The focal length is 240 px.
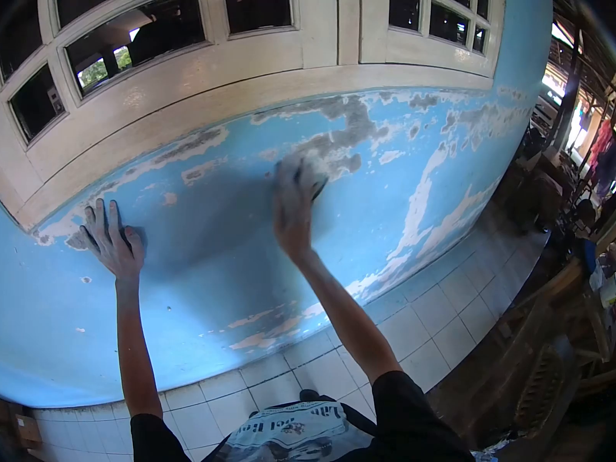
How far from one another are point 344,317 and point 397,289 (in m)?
1.415

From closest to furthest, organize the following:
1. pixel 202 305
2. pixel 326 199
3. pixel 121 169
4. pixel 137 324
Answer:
pixel 121 169
pixel 137 324
pixel 326 199
pixel 202 305

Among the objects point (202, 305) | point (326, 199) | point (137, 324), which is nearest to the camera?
point (137, 324)

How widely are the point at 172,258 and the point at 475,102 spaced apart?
86.6cm

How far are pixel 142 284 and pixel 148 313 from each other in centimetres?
13.9

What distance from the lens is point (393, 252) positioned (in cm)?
96.7

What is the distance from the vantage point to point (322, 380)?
1.234m

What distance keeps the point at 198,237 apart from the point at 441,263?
1.858 m

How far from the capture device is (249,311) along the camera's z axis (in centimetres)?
74.1

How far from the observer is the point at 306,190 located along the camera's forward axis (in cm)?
39.1

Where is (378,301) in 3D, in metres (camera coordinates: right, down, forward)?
(0.486, 0.485, 1.533)

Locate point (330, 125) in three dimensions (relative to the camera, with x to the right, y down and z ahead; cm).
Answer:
(3.9, -17.3, 36.1)

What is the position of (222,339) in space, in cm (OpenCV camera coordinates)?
(-33.7, 43.0, 82.2)

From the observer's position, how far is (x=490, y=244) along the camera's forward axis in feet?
6.336

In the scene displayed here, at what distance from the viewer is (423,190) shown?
69.1cm

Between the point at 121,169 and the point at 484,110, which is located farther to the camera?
the point at 484,110

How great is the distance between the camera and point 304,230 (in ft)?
1.324

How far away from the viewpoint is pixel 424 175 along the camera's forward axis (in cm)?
63.6

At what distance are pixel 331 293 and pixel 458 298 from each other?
1636 mm

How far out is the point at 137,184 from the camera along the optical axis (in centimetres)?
26.5

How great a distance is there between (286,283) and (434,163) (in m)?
0.582

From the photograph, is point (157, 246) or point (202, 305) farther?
point (202, 305)

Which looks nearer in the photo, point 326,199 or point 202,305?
point 326,199
